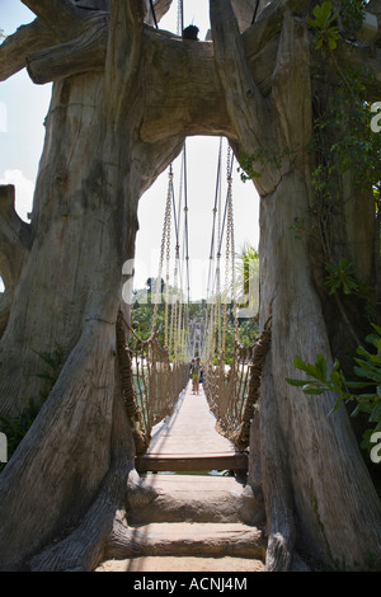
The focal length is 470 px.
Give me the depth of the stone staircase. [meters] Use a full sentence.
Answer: The stone staircase lies at roughly 3.50 meters from the camera.
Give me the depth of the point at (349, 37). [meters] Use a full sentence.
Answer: The point at (349, 37) lies at roughly 4.13 meters from the camera.
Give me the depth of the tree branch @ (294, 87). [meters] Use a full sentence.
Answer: The tree branch @ (294, 87) lies at roughly 3.88 meters from the camera.
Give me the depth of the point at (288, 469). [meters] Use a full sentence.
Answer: The point at (288, 469) lies at roughly 3.36 meters from the camera.
